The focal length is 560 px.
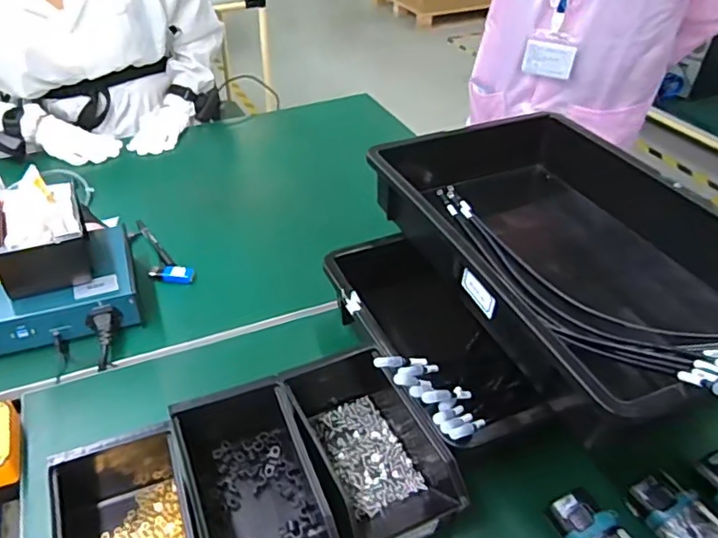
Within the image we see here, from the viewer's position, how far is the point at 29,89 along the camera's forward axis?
0.946 meters

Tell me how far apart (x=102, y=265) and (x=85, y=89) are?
1.719 feet

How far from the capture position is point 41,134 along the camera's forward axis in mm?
958

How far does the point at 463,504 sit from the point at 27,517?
384 millimetres

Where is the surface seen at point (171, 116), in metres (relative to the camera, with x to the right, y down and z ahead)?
(-0.375, -0.302, 1.075)

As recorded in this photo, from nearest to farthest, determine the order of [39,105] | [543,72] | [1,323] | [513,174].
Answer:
[1,323] → [513,174] → [39,105] → [543,72]

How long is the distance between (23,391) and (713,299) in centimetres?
74.3

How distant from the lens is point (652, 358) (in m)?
0.488

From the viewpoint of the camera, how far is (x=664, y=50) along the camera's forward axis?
1.089 m

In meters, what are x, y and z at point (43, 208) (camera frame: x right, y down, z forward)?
(-0.384, -0.074, 0.641)

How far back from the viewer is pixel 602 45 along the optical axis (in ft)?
3.538

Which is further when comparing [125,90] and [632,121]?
[632,121]

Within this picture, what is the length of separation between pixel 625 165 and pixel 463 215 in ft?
0.646

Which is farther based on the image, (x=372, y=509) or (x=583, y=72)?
(x=583, y=72)

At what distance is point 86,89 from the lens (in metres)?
1.004

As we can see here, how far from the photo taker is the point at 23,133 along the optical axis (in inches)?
37.33

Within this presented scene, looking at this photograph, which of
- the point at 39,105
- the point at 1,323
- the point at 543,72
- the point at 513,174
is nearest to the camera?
the point at 1,323

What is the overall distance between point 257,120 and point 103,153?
0.345 meters

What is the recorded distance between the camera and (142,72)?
1.071 m

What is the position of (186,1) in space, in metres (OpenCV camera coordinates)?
(-0.330, -0.505, 1.028)

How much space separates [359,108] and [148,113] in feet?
1.408

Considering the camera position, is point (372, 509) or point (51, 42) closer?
point (372, 509)

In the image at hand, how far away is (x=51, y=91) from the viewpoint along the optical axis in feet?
3.307
